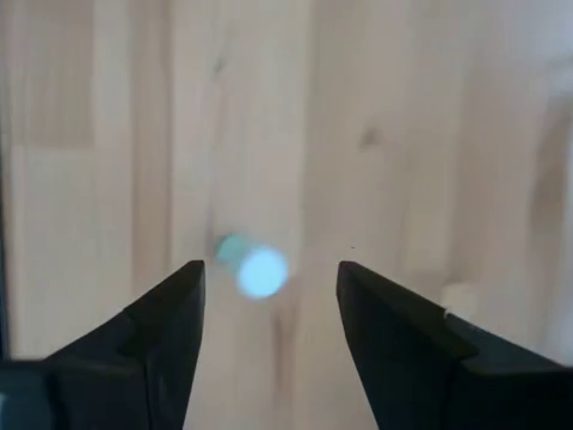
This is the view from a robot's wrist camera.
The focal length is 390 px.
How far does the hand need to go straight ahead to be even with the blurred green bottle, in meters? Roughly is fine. 0.09m
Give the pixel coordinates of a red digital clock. I can't see the red digital clock here.
